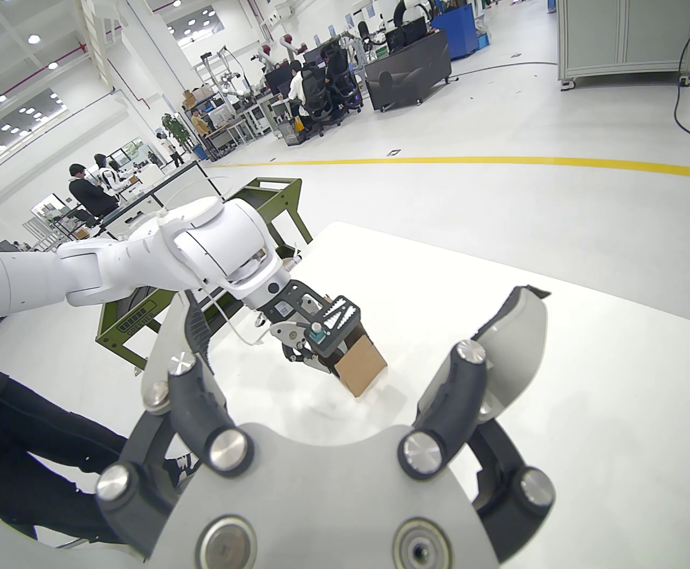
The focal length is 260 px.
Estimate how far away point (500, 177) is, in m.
1.631
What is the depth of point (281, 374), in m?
0.565
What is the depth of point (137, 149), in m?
5.486
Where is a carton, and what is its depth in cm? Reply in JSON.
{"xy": [363, 368], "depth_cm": 43.0}
